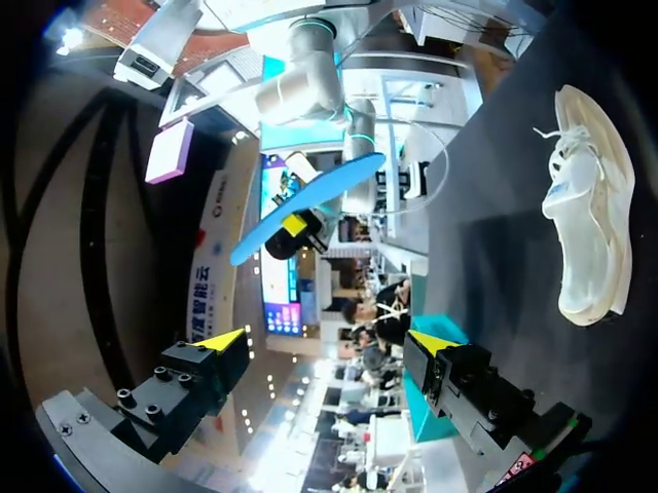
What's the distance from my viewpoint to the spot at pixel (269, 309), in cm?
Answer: Approx. 667.5 cm
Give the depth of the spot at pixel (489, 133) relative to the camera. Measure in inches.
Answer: Approx. 14.1 in
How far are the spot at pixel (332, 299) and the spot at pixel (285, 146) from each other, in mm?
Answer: Approx. 5352 mm
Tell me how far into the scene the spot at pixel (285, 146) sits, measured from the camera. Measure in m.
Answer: Approx. 1.467 m
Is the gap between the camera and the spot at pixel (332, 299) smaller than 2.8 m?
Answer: No
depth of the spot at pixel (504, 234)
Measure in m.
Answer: Approx. 0.367 m
